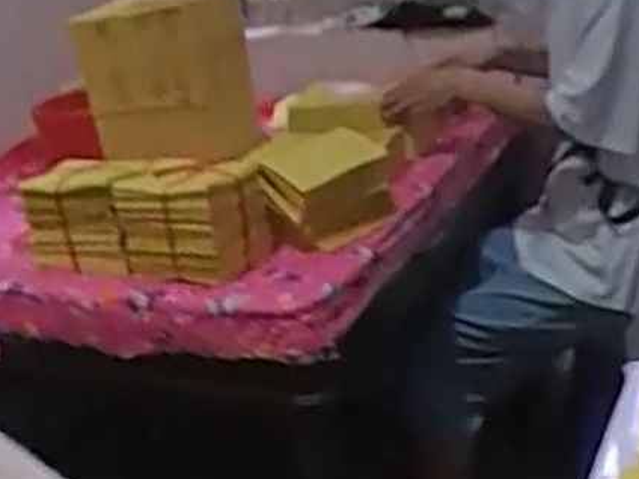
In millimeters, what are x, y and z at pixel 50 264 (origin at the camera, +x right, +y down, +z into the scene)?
(-392, 36, 1495)

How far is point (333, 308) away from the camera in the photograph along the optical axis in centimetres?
130.3

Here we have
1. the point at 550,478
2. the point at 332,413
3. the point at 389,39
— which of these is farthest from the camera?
the point at 389,39

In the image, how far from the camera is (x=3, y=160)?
6.337ft

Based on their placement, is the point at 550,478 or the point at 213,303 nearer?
the point at 213,303

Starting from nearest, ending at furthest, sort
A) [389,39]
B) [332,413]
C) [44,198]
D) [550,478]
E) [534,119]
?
[332,413] → [44,198] → [534,119] → [550,478] → [389,39]

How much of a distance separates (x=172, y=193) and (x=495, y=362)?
73.8 cm

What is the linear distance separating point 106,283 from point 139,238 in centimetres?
10.3

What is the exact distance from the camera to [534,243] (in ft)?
5.97

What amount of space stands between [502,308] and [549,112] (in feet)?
1.18

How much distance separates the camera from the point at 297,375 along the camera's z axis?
130.4cm

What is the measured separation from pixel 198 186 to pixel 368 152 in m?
0.27

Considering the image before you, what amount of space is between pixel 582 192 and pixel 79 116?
2.873 ft

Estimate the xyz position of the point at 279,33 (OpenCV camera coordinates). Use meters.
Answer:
(-0.095, -0.492, 2.451)

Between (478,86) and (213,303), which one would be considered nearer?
(213,303)

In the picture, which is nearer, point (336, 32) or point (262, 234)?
point (262, 234)

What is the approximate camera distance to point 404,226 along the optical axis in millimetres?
1469

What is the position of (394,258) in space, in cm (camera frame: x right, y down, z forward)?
(10.5, 2.6, 143.0)

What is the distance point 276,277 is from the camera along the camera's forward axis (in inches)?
54.68

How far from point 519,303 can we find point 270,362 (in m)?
0.57

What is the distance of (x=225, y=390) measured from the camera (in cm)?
138.5

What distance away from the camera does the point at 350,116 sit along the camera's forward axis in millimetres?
1752

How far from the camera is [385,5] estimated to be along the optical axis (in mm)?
2127
